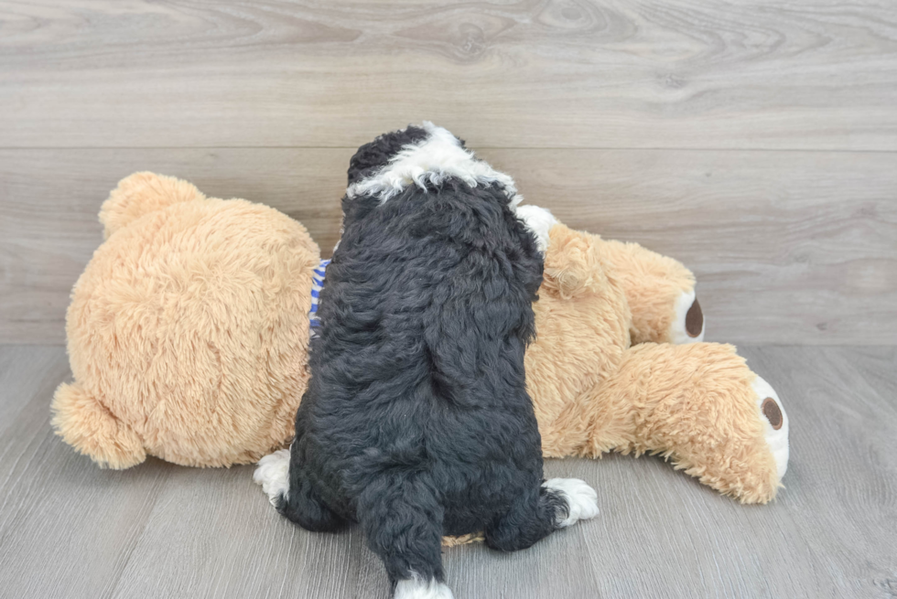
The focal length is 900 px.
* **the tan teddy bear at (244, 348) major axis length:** 55.0 cm
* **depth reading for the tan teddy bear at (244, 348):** 67.9 cm
